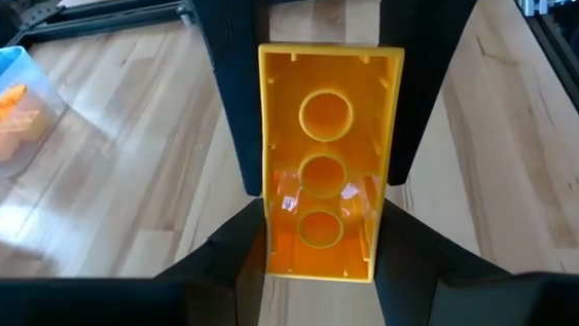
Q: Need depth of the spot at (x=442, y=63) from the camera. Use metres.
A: 0.077 metres
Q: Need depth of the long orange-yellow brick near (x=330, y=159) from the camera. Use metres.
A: 0.084 metres
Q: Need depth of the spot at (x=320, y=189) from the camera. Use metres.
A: 0.086 metres
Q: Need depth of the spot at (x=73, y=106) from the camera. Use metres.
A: 0.434 metres
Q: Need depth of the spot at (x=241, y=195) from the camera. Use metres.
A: 0.285 metres
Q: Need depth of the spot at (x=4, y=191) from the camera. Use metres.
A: 0.360 metres
